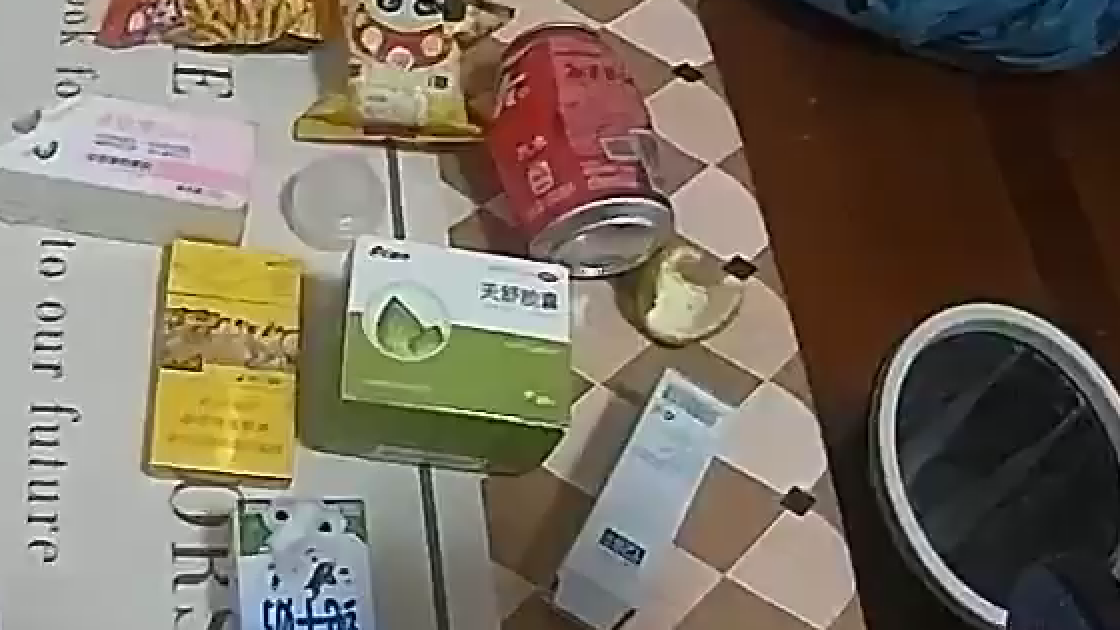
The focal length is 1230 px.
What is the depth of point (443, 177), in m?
0.560
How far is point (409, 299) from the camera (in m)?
0.450
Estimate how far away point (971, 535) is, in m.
0.951
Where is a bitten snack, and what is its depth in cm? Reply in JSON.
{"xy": [691, 293], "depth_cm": 55.2}
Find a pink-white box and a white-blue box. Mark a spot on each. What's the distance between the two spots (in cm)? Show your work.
Pink-white box: pixel (121, 169), depth ≈ 47.4 cm
White-blue box: pixel (641, 499), depth ≈ 46.0 cm
Offset in the image plane ≈ 24.1 cm
Depth offset = 47.4 - 46.0 = 1.4 cm
Total distance = √(offset in the image plane² + depth offset²) = √(24.1² + 1.4²) = 24.1 cm
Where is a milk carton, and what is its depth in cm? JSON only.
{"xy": [311, 629], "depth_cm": 39.7}
